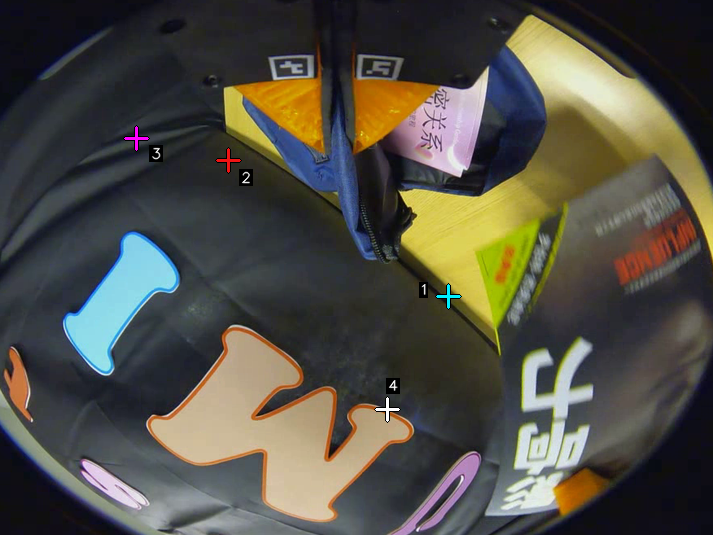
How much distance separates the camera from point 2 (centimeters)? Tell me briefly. The scene depth at point 2 is 53.7 centimetres.
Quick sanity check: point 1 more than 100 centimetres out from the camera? no
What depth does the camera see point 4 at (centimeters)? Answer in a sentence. From where the picture was taken, point 4 is about 40.8 centimetres away.
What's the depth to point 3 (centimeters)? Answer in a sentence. In this image, the depth of point 3 is roughly 41.8 centimetres.
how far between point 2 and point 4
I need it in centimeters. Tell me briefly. The distance separating point 2 and point 4 is roughly 70.6 centimetres.
